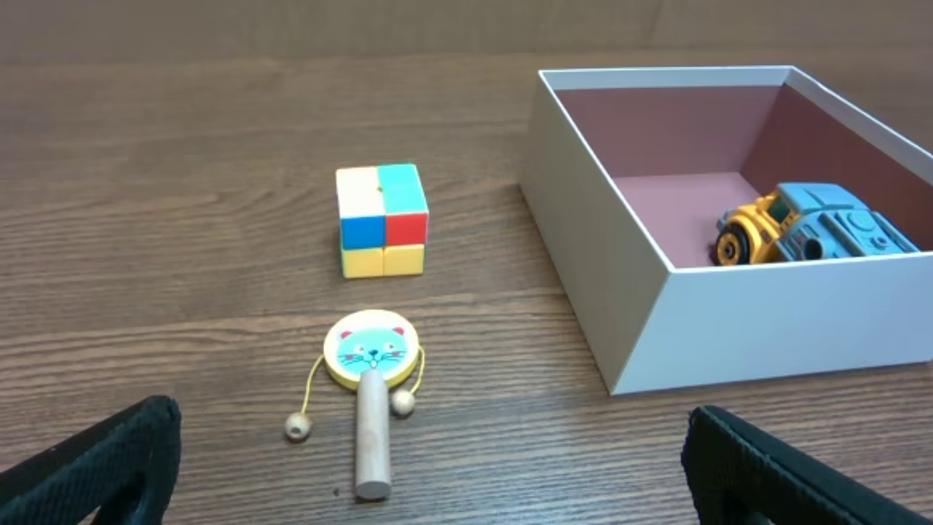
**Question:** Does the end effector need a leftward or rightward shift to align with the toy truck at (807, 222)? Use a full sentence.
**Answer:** Relative to my fingers, the toy truck at (807, 222) is on my right.

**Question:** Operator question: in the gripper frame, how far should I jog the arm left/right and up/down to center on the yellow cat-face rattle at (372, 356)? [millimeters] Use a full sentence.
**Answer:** In the gripper's own frame, pointing the fingers straight at the yellow cat-face rattle at (372, 356) calls for a shift of 31 mm left and 99 mm down.

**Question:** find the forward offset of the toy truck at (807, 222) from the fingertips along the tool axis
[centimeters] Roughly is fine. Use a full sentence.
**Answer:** The toy truck at (807, 222) lies ahead of the gripper tips, along the gripper axis, by 18 cm.

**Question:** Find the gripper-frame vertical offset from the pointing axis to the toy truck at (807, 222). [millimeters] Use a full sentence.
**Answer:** The TCP, moving up or down in the gripper frame to center on the toy truck at (807, 222), needs to go 41 mm down.

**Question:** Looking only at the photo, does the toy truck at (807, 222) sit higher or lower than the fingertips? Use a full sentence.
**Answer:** The toy truck at (807, 222) is higher in the photo.

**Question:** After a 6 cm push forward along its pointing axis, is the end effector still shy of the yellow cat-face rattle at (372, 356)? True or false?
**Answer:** True

